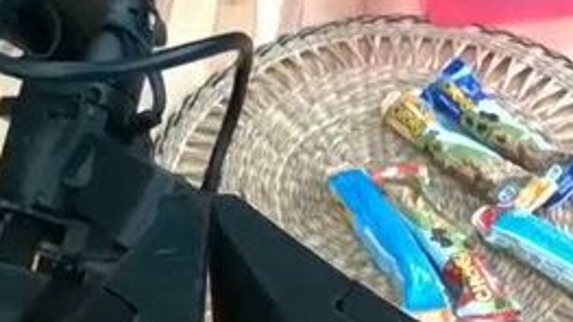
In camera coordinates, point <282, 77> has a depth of 61 cm.
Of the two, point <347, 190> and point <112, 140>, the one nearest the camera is point <112, 140>.
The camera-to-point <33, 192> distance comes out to 28 cm.
